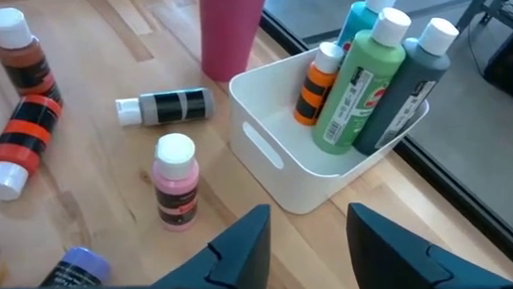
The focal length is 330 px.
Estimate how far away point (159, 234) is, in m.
0.288
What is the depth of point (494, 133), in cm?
197.5
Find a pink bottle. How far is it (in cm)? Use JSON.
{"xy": [176, 167], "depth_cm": 22.3}
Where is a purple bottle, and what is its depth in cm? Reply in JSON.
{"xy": [81, 269], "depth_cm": 22.7}
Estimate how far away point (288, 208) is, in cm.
32.8
